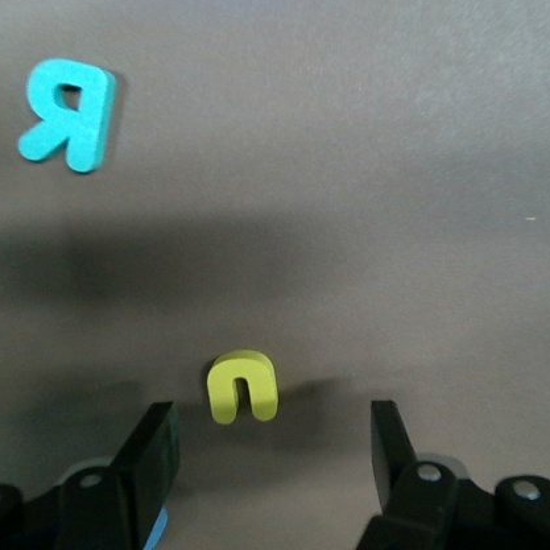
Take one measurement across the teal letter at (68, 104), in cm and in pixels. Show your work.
True span ≈ 2.8 cm
Edge pixels: (61, 147), (76, 63)
Span in the image = √((76 − 61)² + (147 − 63)²) = 85 px
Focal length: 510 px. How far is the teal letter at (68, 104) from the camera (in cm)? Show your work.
Depth = focal length × true span / span in the image = 510 × 2.8 / 85 = 16.8 cm
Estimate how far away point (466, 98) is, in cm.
16.7
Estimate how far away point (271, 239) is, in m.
0.177
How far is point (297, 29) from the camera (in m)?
0.165
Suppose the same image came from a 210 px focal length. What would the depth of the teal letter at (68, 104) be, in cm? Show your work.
Depth = focal length × true span / span in the image = 210 × 2.8 / 85 = 6.9 cm
